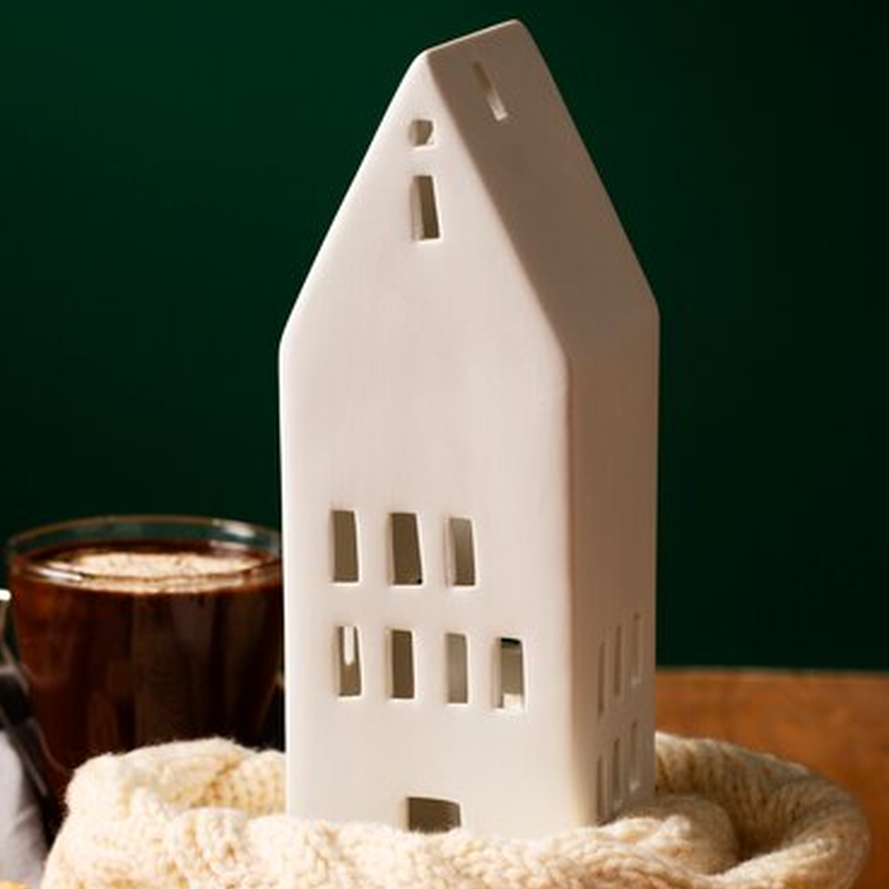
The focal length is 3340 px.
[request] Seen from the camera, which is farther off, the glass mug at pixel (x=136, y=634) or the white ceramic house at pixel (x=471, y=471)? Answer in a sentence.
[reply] Between the glass mug at pixel (x=136, y=634) and the white ceramic house at pixel (x=471, y=471), the one lying at greater depth is the glass mug.
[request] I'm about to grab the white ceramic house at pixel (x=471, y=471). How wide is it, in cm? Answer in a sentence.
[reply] In reality, the white ceramic house at pixel (x=471, y=471) is 10.2 centimetres wide.
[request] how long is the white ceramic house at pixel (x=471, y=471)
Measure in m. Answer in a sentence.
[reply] The span of the white ceramic house at pixel (x=471, y=471) along its longest direction is 0.218 metres.
